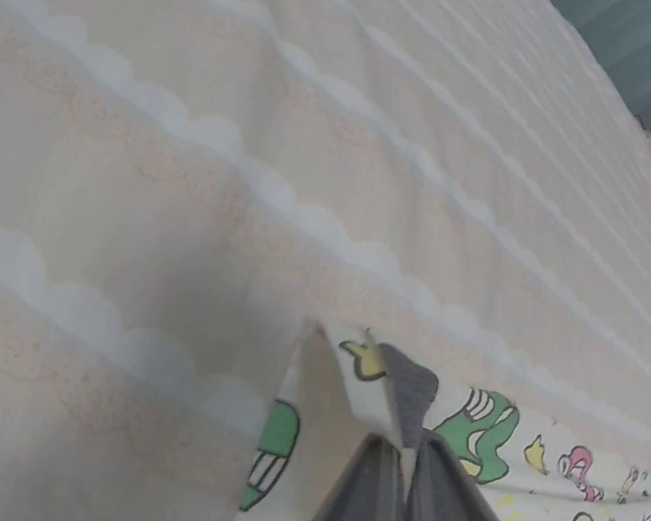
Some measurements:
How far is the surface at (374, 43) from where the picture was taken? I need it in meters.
0.204

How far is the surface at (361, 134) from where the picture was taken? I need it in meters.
0.170

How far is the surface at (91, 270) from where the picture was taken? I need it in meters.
0.101

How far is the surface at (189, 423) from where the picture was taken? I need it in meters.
0.100

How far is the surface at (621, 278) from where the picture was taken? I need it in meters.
0.296

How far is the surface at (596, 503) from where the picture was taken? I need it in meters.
0.151

